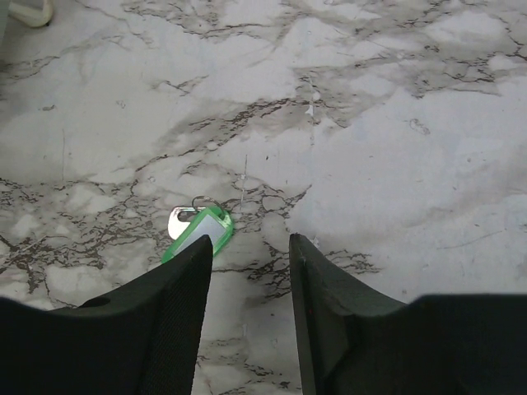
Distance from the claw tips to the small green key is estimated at 35 millimeters.
